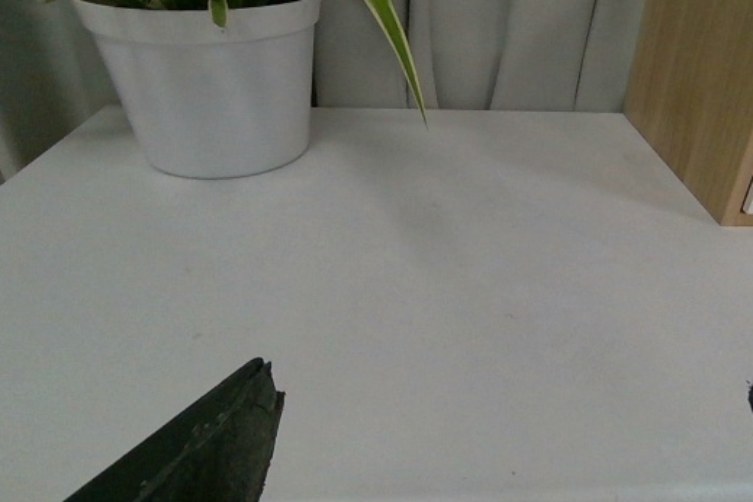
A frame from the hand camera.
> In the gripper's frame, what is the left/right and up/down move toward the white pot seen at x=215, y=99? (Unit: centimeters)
left 18.4 centimeters, then down 3.6 centimeters
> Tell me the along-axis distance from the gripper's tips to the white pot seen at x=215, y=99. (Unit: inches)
13.9 inches
